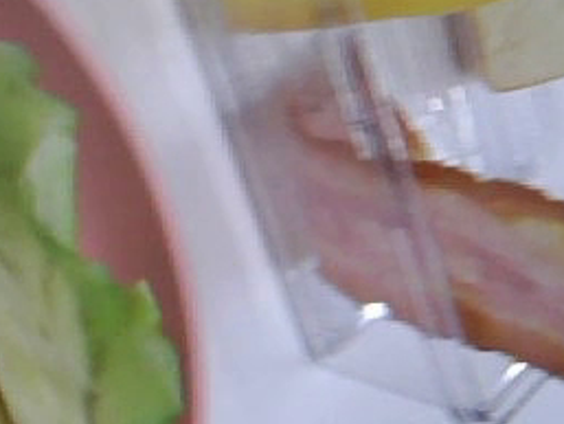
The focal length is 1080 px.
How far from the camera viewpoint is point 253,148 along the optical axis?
26.6 cm

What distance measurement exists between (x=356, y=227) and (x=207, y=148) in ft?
0.132

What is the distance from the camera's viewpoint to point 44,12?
184mm

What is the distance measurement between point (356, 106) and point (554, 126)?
152 mm

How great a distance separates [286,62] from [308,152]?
22 millimetres

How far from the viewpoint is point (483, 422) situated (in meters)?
0.257

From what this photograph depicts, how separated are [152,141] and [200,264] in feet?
0.108

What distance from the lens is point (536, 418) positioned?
14.80 inches

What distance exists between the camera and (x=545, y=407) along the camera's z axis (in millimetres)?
380

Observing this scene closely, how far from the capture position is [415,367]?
26.0 cm

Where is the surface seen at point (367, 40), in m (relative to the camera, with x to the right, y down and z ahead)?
(0.016, -0.034, 0.223)

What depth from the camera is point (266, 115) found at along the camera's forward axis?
257 millimetres

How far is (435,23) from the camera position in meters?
0.322

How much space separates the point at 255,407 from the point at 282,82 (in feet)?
0.275

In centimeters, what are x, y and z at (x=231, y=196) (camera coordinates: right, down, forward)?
(-1.2, -0.4, 26.7)

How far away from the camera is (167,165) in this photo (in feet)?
0.826

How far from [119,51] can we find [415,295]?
0.278ft

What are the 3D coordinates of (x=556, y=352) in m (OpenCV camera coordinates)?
(0.053, 0.028, 0.223)
